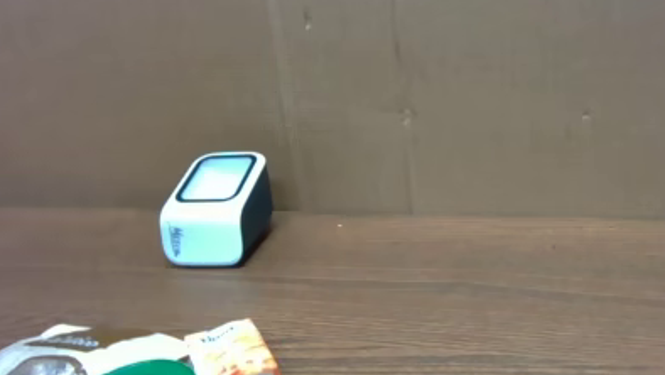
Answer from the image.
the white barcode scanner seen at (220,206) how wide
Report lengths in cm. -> Roughly 11 centimetres.
